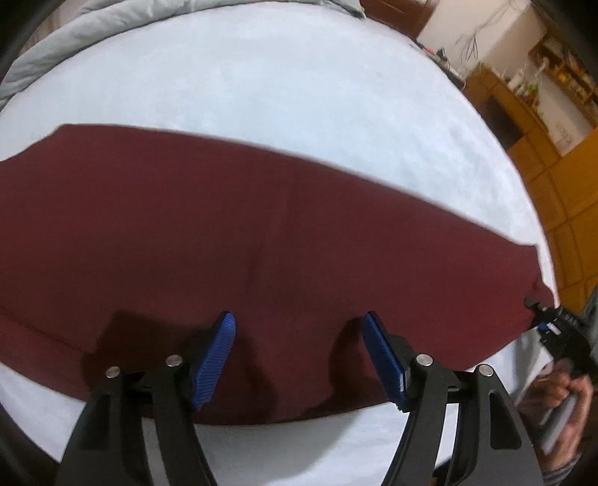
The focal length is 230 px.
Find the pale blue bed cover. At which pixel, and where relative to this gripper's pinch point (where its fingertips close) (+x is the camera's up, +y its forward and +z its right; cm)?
(299,93), offset (22.2, 9.5, 0.1)

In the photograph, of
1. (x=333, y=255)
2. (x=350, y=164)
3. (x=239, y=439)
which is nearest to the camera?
(x=239, y=439)

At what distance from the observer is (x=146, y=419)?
82 millimetres

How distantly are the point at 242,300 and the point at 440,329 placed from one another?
149mm

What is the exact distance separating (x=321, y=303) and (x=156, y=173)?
0.14m

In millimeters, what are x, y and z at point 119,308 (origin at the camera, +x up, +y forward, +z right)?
(-32, 100, -103)

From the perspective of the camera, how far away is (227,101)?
18.9 cm

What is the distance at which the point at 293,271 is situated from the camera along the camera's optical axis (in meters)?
0.14

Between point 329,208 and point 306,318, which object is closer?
point 306,318

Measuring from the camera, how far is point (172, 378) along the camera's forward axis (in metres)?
0.06

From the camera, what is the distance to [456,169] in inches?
10.38

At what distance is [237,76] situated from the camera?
0.695ft

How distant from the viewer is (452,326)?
155mm

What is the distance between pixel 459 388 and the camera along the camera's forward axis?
0.06 m

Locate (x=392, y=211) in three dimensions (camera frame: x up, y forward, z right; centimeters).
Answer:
(3.5, 18.1, 7.9)

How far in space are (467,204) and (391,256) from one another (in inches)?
7.11

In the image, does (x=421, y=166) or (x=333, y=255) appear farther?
(x=421, y=166)

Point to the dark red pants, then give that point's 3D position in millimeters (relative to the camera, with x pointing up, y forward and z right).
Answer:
(261, 239), at (8, 139, -22)

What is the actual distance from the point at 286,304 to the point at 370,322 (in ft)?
0.16
